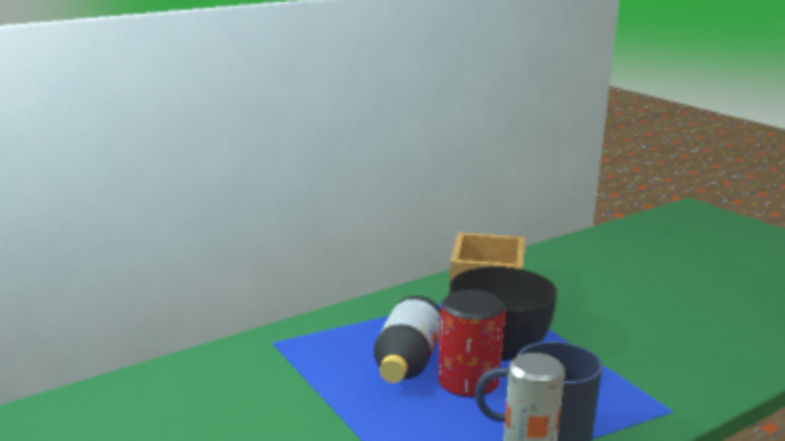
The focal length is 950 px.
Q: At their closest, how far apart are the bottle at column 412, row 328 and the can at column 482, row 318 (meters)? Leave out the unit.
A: 0.01
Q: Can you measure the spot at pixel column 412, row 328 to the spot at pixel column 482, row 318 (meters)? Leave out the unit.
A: 0.10
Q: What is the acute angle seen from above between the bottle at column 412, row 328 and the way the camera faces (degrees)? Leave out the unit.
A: 14
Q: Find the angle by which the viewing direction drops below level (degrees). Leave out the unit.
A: 21
